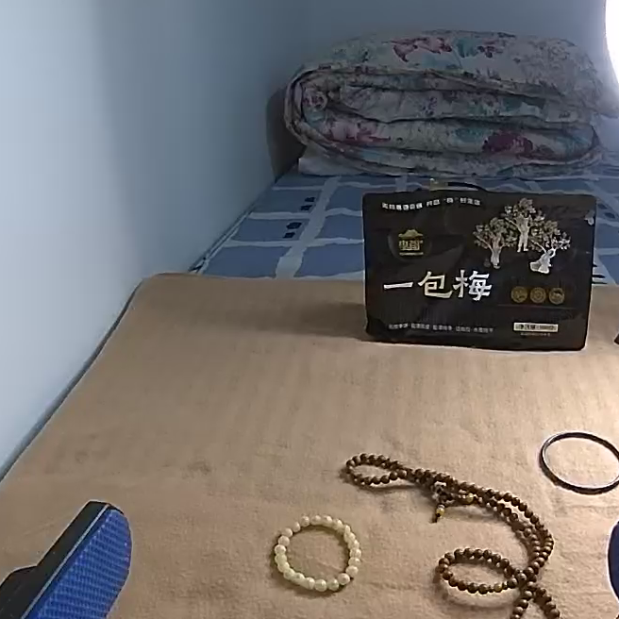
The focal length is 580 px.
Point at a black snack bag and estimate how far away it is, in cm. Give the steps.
Location: (478, 270)
Opposite edges: (364, 260), (592, 274)
Span in the image = sqrt((592 - 364)^2 + (274 - 260)^2) = 228 px
Real span: about 23.8 cm
Depth = focal length * real span / span in the image = 580 * 23.8 / 228 = 60.5 cm
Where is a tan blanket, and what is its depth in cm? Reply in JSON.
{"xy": [210, 412], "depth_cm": 50.7}
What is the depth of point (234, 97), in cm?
99.1
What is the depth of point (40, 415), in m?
0.508
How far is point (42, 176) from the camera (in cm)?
49.1
